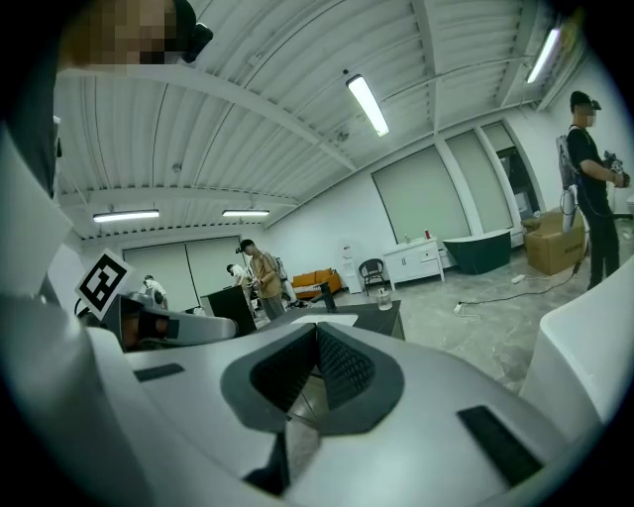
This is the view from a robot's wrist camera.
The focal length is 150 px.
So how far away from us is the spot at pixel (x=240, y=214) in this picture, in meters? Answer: 3.19
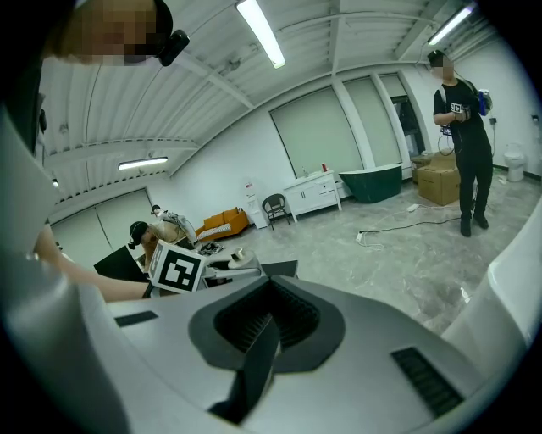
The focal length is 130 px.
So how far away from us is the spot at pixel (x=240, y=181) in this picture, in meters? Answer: 3.33
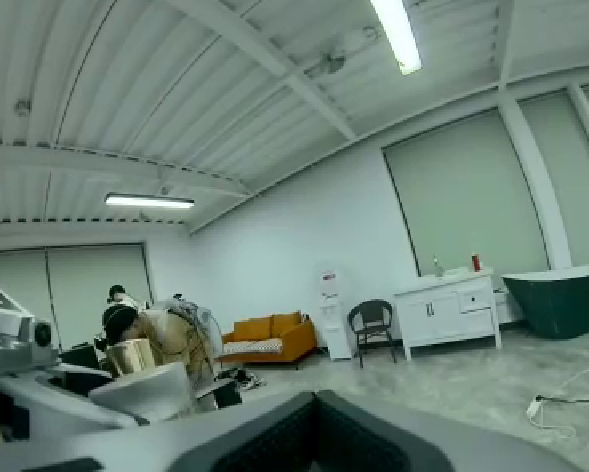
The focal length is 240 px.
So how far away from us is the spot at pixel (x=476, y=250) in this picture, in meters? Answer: 2.42
